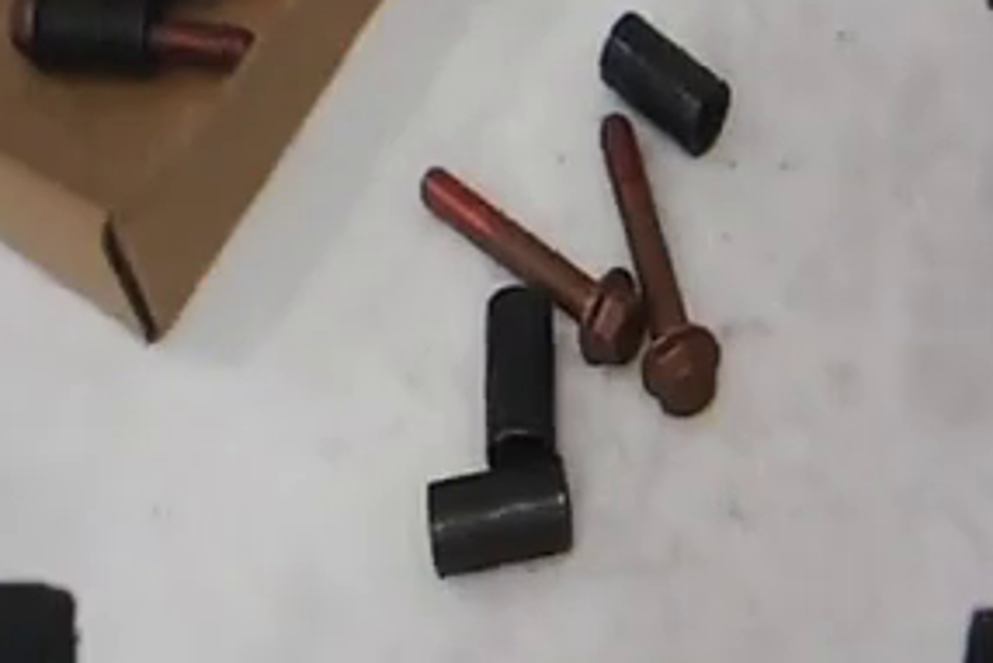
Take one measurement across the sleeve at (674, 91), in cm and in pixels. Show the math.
Real size ≈ 3.5 cm
Endpoints: (606, 40), (722, 128)
Size in pixels = √((722 - 606)² + (128 - 40)²) = 146 px
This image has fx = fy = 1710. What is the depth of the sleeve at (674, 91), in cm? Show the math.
Depth = focal length × real size / size in pixels = 1710 × 3.5 / 146 = 41.0 cm
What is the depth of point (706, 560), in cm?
35.4
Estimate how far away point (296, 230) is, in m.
0.421
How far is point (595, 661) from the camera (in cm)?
34.5
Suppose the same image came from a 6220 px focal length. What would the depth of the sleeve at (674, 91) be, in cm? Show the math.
Depth = focal length × real size / size in pixels = 6220 × 3.5 / 146 = 149.1 cm
